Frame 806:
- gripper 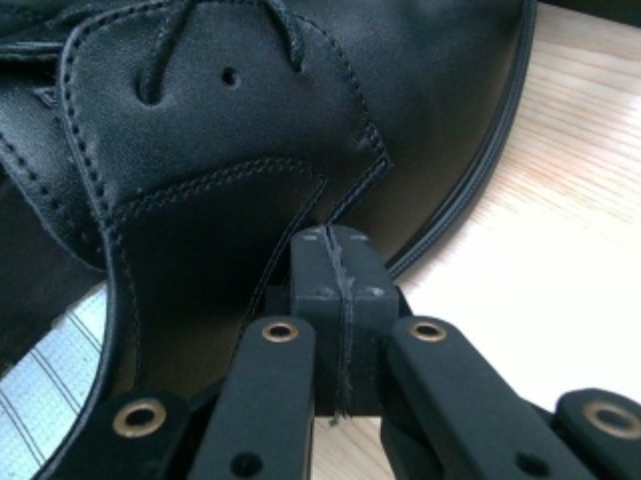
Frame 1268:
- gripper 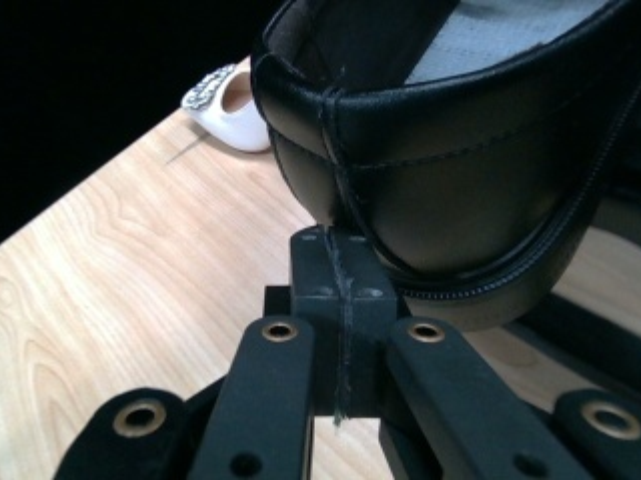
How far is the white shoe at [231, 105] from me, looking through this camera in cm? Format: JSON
{"result_cm": 40.1}
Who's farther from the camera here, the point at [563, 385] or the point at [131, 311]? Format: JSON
{"result": "point at [131, 311]"}
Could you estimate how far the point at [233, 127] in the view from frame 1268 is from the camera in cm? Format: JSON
{"result_cm": 37.4}
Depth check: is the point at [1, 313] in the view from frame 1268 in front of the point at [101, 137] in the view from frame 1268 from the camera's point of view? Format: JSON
{"result": true}
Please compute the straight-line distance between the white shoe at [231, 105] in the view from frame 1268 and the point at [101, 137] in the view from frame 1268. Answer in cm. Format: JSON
{"result_cm": 29.6}
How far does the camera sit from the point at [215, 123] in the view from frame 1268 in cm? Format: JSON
{"result_cm": 38.7}
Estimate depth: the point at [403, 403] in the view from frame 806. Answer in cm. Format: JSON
{"result_cm": 7.1}
